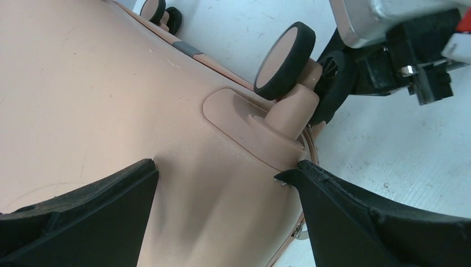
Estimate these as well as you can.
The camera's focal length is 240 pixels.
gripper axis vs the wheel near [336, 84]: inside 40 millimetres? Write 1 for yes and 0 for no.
0
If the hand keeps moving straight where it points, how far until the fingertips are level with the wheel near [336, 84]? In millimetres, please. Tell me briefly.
It's 40 millimetres.
